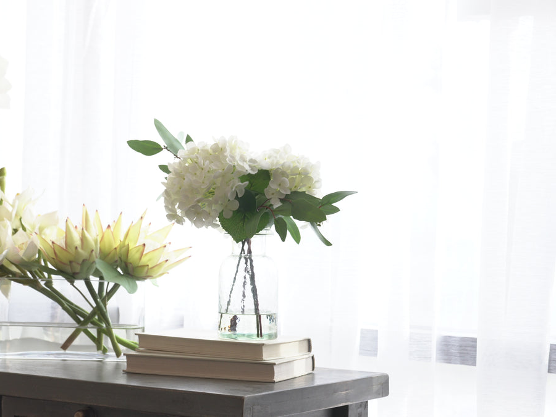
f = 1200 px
Question: Guess the length of the stack of book. Tell me briefly.
Answer: A ruler laid along the stack of book would read about 0.26 m.

Question: At what distance from the camera does the flower arrangement seen at (29, 257) appear? Tell me briefly.
Answer: Looking through the camera, the flower arrangement seen at (29, 257) is about 1.80 m away.

Question: The glass bottle vase seen at (248, 292) length? Tell me briefly.
Answer: The length of the glass bottle vase seen at (248, 292) is about 0.14 m.

Question: Width across the glass bottle vase seen at (248, 292), please. Tell me briefly.
Answer: Measured across, the glass bottle vase seen at (248, 292) comes to 0.08 m.

